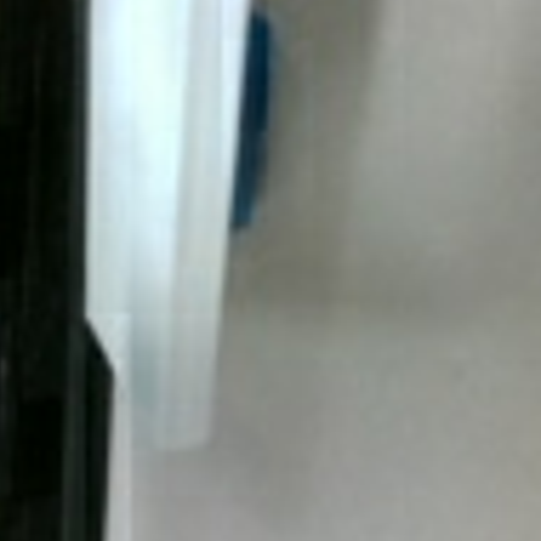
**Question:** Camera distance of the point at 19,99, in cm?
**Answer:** Roughly 14.8 cm.

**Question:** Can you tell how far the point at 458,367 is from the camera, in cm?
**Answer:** 12.6 cm from the camera.

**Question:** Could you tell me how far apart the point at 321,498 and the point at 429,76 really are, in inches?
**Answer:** It's about 2.5 in.

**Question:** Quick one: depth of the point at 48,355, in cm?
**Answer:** The camera is 17.7 cm from the point at 48,355.

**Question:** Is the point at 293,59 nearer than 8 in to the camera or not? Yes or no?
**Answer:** Yes

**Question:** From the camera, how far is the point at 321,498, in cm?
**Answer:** It's roughly 13.0 cm from the lens.

